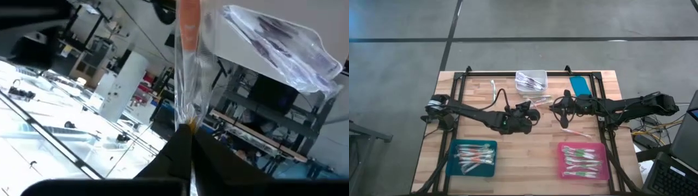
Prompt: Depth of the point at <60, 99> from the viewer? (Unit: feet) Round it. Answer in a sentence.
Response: From where the picture was taken, the point at <60, 99> is about 15 feet away.

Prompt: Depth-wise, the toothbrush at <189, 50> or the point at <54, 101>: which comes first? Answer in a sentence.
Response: Comparing the toothbrush at <189, 50> with the point at <54, 101>, the nearer to the camera is the toothbrush at <189, 50>.

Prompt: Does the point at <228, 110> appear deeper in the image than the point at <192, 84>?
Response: Yes

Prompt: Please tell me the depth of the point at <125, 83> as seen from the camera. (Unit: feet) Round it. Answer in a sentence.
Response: Seen from the camera, the point at <125, 83> lies at a depth of 14 feet.

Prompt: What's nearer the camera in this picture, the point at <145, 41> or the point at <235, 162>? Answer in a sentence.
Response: The nearer to the camera, of the point at <145, 41> and the point at <235, 162>, is the point at <235, 162>.

